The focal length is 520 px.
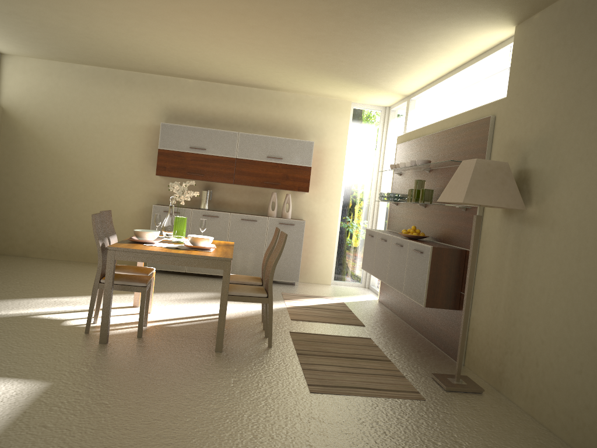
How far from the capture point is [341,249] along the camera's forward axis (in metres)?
8.55

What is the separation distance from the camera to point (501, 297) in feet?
13.7

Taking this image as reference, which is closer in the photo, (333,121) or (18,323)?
(18,323)

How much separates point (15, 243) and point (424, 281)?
6.25m

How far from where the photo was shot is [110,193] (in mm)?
7961

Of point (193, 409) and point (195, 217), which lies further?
point (195, 217)

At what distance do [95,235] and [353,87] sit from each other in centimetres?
436

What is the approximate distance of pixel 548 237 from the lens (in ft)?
11.9

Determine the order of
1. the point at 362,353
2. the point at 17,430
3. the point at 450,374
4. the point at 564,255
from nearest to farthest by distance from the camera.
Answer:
the point at 17,430
the point at 564,255
the point at 450,374
the point at 362,353

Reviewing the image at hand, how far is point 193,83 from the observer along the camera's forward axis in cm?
801

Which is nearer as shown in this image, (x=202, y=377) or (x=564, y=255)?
(x=564, y=255)

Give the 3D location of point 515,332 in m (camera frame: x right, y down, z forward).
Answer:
(1.64, 0.82, 3.92)

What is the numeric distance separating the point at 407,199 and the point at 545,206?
7.67 ft

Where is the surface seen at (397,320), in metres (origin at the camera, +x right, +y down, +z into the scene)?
(1.20, 1.18, 6.30)

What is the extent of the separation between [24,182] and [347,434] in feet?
22.3

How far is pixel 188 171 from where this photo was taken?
774 cm

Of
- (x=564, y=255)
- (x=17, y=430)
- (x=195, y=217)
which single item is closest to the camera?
(x=17, y=430)

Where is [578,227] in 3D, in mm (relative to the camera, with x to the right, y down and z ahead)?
(1800, 21, 3323)

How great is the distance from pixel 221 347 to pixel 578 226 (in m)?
2.81

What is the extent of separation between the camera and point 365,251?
7082mm

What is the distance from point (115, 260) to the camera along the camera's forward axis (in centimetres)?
418

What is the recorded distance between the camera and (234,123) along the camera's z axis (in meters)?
8.12

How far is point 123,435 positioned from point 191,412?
46 centimetres
